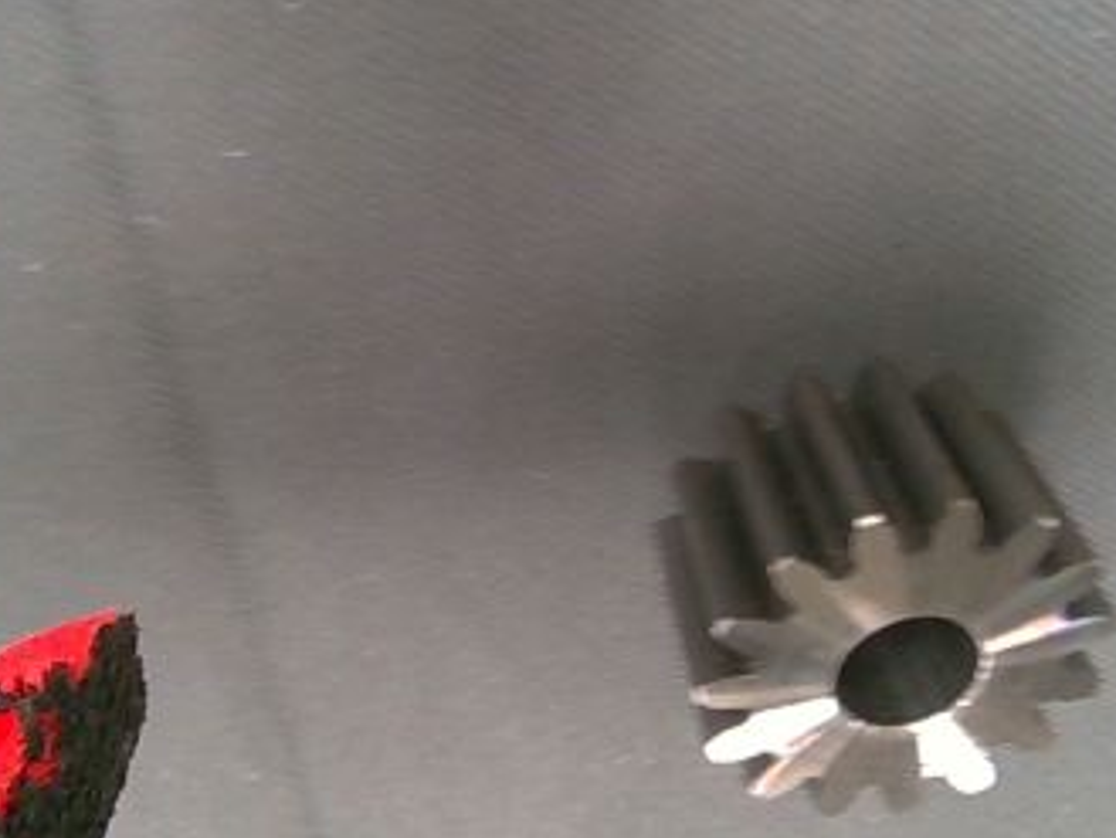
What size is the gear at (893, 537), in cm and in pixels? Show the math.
Real size: about 4.5 cm
Endpoints: (882, 364), (911, 790)
Size in pixels = sqrt((911 - 882)^2 + (790 - 364)^2) = 427 px
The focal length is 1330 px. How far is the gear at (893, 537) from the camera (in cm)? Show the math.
Distance from the camera = focal length * real size / size in pixels = 1330 * 4.5 / 427 = 14.0 cm
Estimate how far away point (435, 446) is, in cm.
14.0
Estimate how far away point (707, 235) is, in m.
0.131
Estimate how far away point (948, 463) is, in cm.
12.5
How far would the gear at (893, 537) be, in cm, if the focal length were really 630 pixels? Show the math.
Distance from the camera = focal length * real size / size in pixels = 630 * 4.5 / 427 = 6.6 cm
